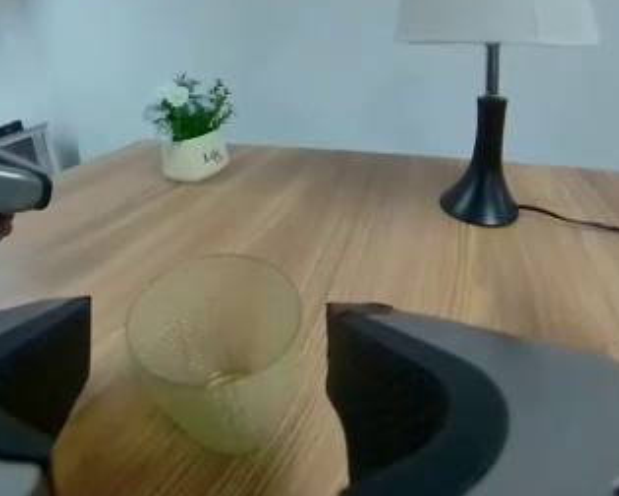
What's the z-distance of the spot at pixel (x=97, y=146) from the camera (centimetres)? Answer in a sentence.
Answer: Seen from the camera, the spot at pixel (x=97, y=146) lies at a depth of 157 centimetres.
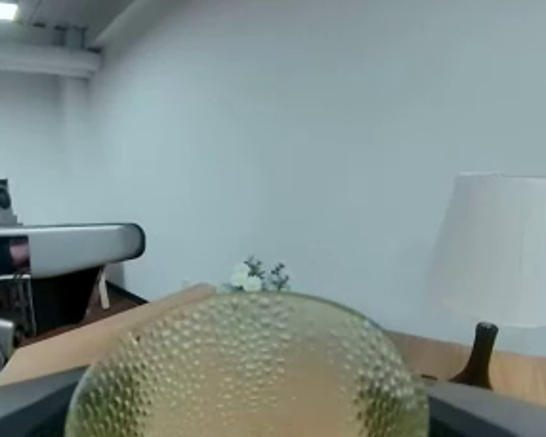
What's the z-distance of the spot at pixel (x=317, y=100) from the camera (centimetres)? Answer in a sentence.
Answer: Seen from the camera, the spot at pixel (x=317, y=100) lies at a depth of 107 centimetres.
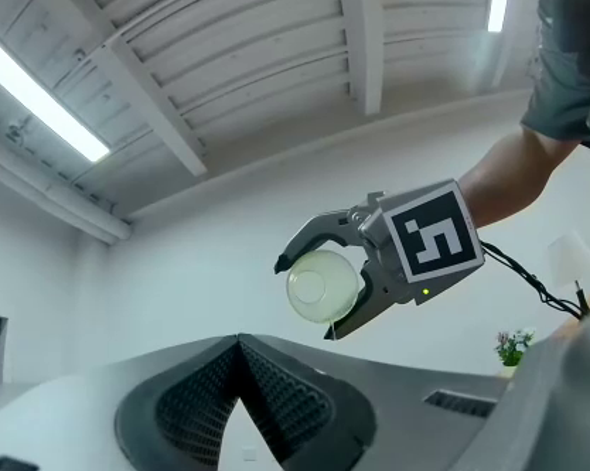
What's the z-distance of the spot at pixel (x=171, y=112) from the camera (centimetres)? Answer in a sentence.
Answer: Seen from the camera, the spot at pixel (x=171, y=112) lies at a depth of 114 centimetres.
